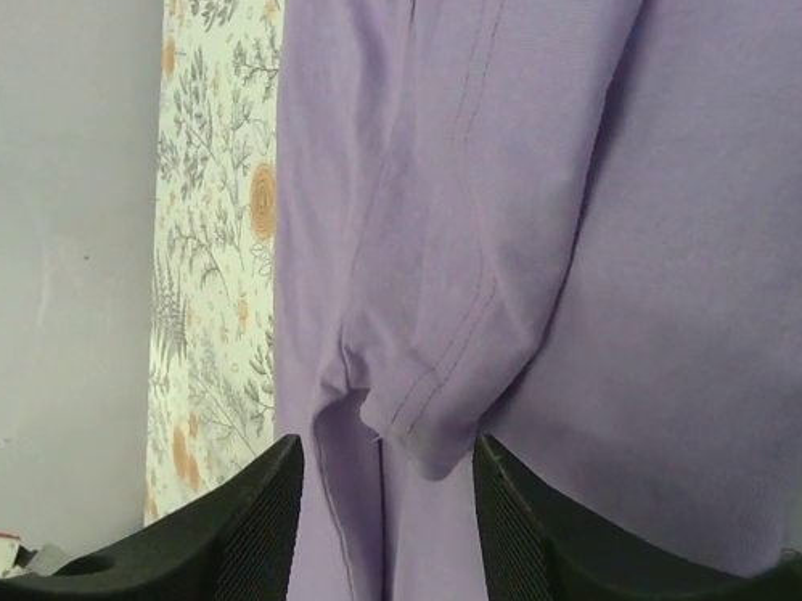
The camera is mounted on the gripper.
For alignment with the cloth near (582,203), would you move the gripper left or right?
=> right
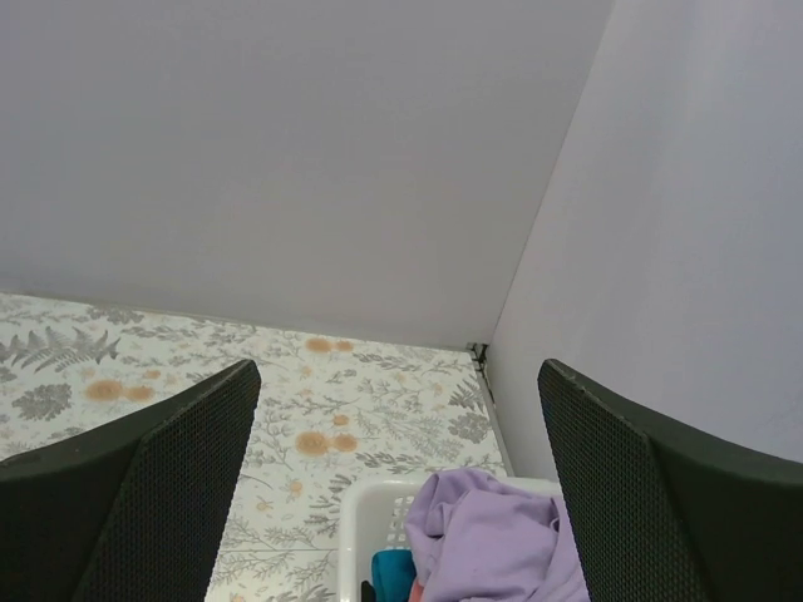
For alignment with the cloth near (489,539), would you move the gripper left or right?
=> right
